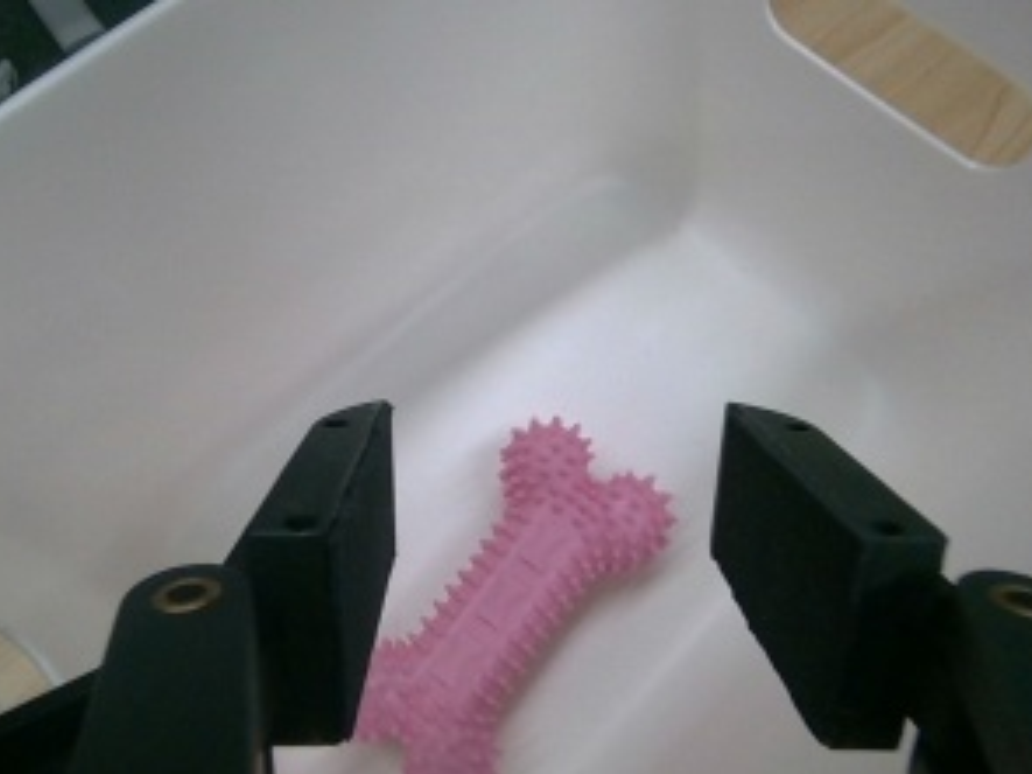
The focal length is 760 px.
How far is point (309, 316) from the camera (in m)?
0.241
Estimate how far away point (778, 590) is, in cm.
8.7
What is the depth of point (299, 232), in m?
0.214
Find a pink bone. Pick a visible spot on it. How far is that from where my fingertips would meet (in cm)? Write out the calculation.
Where the fingertips would meet: pixel (547, 471), depth: about 11.4 cm
Pink bone: pixel (512, 614), depth: about 21.0 cm
Forward = object depth - fingertip depth = 21.0 - 11.4 = 9.6 cm
Right of the fingertips: about -0.2 cm
Down from the fingertips: about 4.6 cm
Distance = sqrt(forward^2 + right^2 + down^2) = sqrt(9.6^2 + (-0.2)^2 + 4.6^2) = 10.6 cm
